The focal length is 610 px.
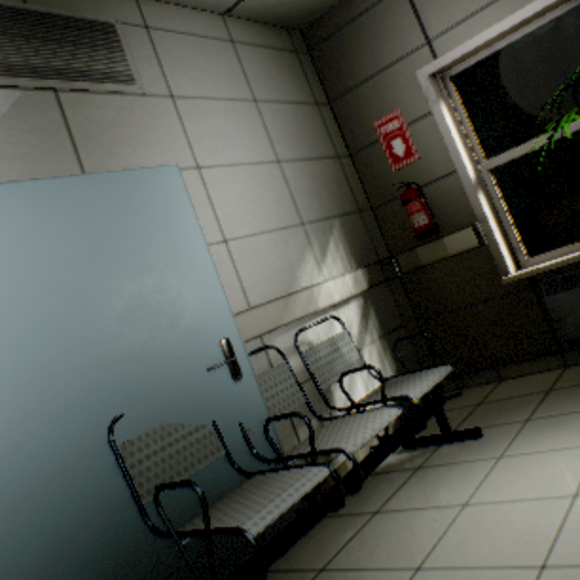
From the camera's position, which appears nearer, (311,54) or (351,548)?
(351,548)

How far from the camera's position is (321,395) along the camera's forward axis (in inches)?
141

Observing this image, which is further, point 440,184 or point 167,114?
point 440,184

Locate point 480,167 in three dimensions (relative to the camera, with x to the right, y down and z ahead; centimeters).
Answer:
(146, -96, 458)

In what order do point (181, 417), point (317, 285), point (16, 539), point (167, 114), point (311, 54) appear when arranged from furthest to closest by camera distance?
point (311, 54) → point (317, 285) → point (167, 114) → point (181, 417) → point (16, 539)

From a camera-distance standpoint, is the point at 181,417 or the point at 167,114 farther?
the point at 167,114

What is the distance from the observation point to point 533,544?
7.67 ft

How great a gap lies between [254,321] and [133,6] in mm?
2119

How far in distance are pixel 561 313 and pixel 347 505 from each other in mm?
2020

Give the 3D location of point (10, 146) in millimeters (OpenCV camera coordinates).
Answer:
(-1316, -686, 2790)

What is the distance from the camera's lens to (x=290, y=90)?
472cm

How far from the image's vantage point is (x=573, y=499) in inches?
100

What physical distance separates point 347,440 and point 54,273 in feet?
4.91

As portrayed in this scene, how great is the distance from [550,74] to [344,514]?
3238 millimetres

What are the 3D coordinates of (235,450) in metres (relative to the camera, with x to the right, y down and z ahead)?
(-0.26, 0.75, 3.03)

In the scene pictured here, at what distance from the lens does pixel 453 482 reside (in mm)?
3189

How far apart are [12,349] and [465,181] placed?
133 inches

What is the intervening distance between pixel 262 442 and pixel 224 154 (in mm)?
1836

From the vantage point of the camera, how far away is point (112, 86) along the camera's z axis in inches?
131

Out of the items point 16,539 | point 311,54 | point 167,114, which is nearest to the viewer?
point 16,539

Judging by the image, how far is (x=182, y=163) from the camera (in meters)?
3.59

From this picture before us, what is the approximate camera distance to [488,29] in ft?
13.7

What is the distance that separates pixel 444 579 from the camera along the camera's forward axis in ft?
7.71
